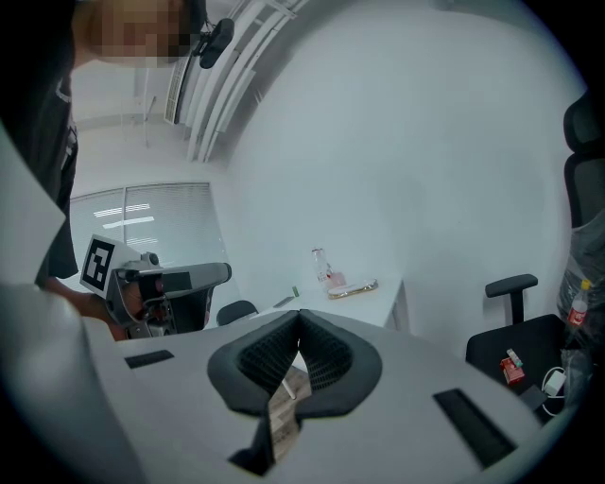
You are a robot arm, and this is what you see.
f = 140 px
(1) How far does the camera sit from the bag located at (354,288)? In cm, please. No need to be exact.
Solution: 69 cm.
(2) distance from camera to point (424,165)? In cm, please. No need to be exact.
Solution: 45 cm.
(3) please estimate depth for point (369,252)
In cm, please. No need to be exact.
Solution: 72 cm.
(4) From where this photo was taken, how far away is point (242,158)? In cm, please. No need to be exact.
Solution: 147 cm.
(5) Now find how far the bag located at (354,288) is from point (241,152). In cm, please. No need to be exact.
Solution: 180 cm.
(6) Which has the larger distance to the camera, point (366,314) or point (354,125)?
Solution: Point (354,125).
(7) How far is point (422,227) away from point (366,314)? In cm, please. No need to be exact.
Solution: 45 cm.
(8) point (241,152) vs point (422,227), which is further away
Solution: Point (241,152).
